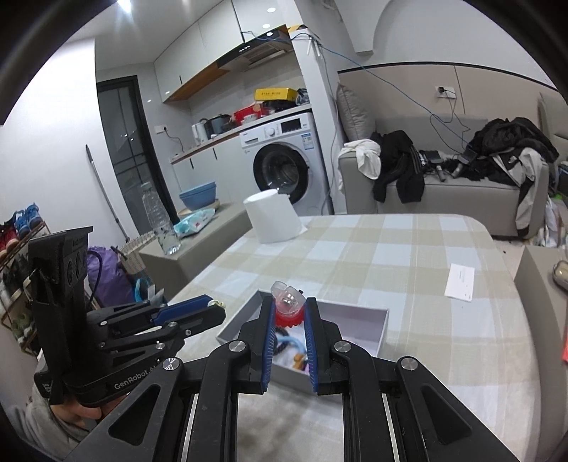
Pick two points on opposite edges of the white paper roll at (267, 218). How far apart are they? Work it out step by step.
True span: about 11.8 cm
Edges: (252, 224), (293, 208)
Span in the image = sqrt((293 - 252)^2 + (224 - 208)^2) = 44 px
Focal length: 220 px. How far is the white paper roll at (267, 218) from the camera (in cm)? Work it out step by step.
Distance from the camera = focal length * true span / span in the image = 220 * 11.8 / 44 = 59.0 cm
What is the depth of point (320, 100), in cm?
116.6
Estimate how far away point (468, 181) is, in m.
0.856
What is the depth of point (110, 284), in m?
0.957
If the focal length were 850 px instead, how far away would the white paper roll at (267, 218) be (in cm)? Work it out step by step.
Distance from the camera = focal length * true span / span in the image = 850 * 11.8 / 44 = 228.0 cm
